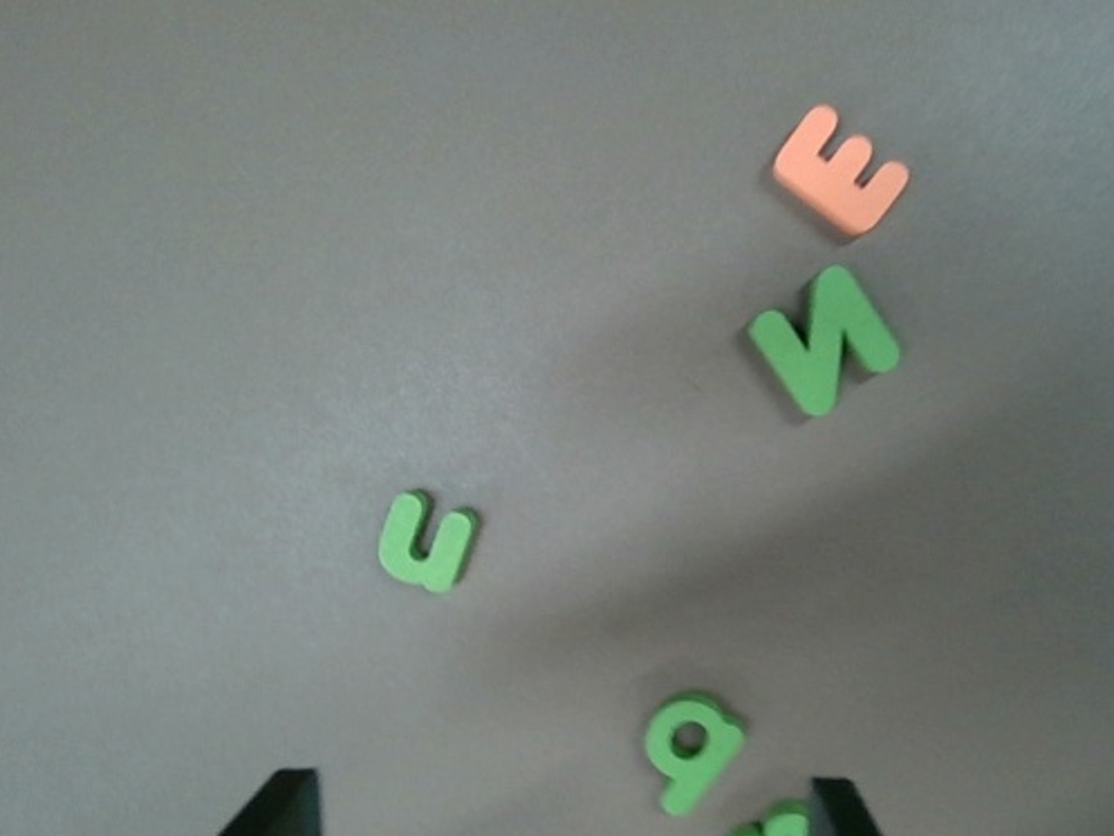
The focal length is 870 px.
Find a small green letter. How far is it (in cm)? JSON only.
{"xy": [689, 763], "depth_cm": 24.9}
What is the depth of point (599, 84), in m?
0.232
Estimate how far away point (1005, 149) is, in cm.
23.0
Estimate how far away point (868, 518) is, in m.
0.244
